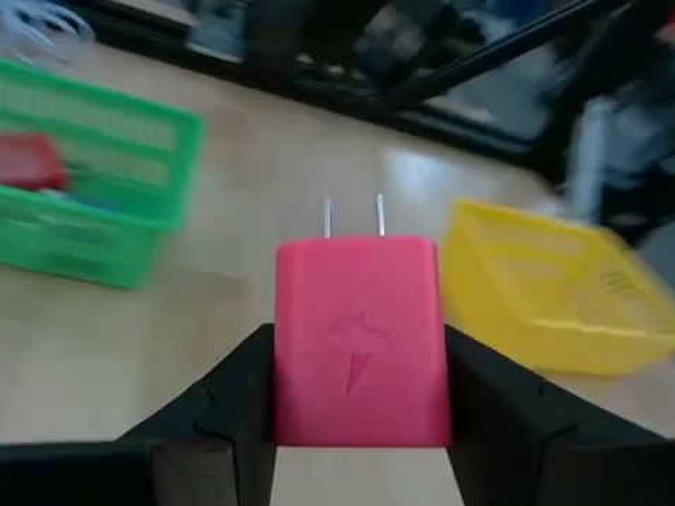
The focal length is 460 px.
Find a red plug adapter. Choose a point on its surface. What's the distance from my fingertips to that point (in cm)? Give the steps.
Where the fingertips would meet: pixel (351, 340), depth ≈ 11.0 cm
Red plug adapter: pixel (359, 352), depth ≈ 8.3 cm
Forward = object depth − fingertip depth = 8.3 − 11.0 = -2.7 cm
Right of the fingertips ≈ -0.1 cm
Down from the fingertips ≈ -0.2 cm
Straight-line distance = √(forward² + right² + down²) = √((-2.7)² + (-0.1)² + (-0.2)²) = 2.7 cm
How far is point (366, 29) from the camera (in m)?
0.221
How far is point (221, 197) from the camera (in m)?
0.326
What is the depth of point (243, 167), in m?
0.364
